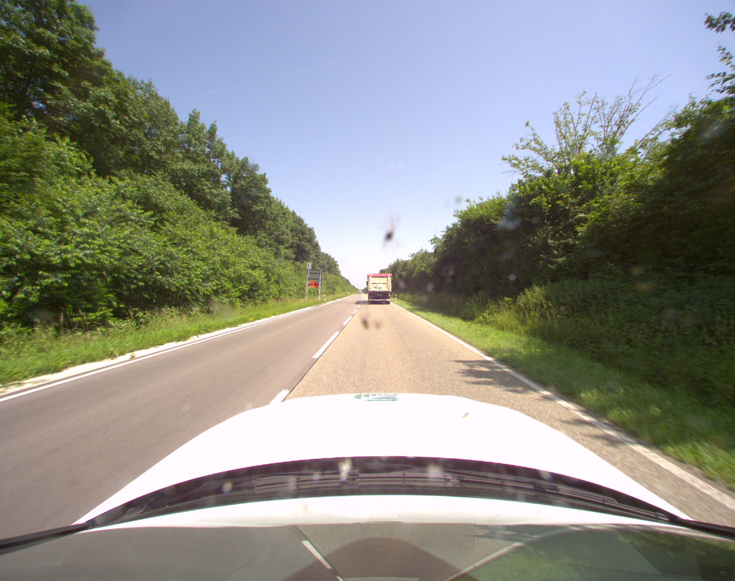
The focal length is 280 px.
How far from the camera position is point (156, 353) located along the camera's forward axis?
22.1 ft

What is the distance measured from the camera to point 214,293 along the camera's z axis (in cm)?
1837

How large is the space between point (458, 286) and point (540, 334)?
1591 cm

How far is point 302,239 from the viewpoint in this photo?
6319cm

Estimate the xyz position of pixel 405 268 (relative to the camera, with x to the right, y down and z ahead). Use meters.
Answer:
(7.04, -4.33, 59.43)

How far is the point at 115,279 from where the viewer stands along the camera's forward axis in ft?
37.1

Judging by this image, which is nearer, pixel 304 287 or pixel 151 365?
pixel 151 365

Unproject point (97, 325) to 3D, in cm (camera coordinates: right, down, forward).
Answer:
(-1024, 134, 1024)

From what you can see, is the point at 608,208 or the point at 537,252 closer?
the point at 608,208

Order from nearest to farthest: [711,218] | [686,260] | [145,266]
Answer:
[711,218], [686,260], [145,266]

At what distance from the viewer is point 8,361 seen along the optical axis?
5.84 meters

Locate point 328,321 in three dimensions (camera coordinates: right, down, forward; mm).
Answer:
(-2224, 1611, 13877)

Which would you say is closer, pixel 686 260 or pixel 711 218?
pixel 711 218

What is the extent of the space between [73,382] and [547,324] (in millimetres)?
10834

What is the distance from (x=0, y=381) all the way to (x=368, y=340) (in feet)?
23.8

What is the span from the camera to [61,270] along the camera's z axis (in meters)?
8.92

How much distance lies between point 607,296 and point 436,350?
4.90 m

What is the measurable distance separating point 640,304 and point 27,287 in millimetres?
15733

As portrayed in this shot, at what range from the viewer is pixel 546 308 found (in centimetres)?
950

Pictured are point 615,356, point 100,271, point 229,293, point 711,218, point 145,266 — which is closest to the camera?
point 615,356

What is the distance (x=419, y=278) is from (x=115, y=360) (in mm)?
34811

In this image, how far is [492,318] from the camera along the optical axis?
1174cm

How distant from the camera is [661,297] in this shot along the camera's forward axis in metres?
5.99
